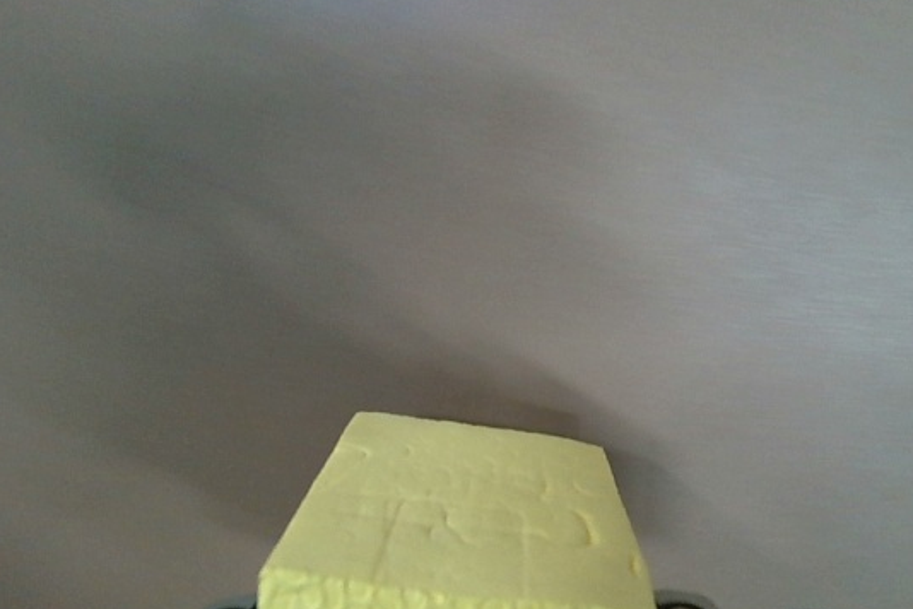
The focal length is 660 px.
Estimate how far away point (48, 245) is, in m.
0.18
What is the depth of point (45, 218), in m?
0.18
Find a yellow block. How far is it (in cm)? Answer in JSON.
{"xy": [457, 567], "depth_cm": 10.3}
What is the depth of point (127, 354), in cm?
18.2
